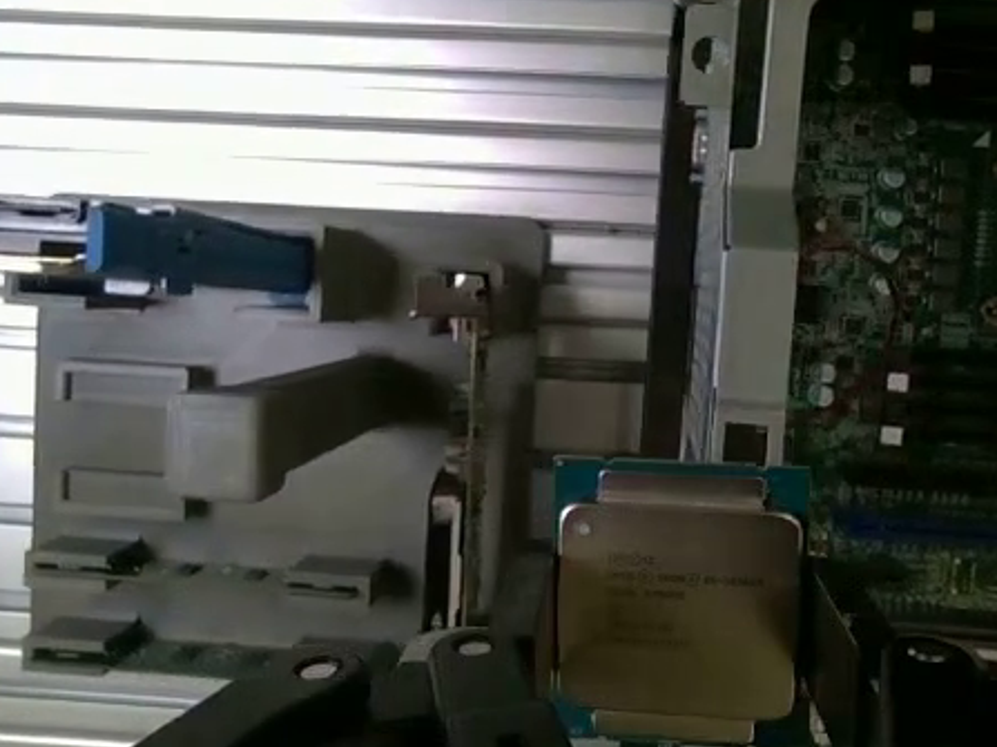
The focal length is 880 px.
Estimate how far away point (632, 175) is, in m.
0.36
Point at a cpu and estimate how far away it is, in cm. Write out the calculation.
Pixel: (676, 603)
Edge pixels: (676, 737), (685, 465)
Size in the image = sqrt((685 - 676)^2 + (737 - 465)^2) = 272 px
True size ≈ 4.3 cm
Distance = focal length * true size / size in the image = 880 * 4.3 / 272 = 13.9 cm
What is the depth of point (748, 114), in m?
0.21
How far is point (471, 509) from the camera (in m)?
0.30
